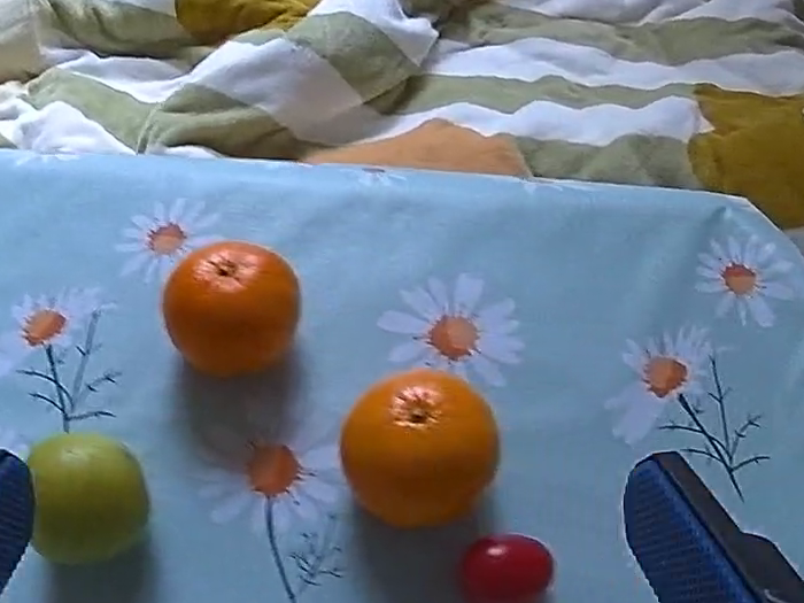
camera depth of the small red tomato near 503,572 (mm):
224
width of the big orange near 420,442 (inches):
2
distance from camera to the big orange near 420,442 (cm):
23
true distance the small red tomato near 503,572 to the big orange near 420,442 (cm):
6
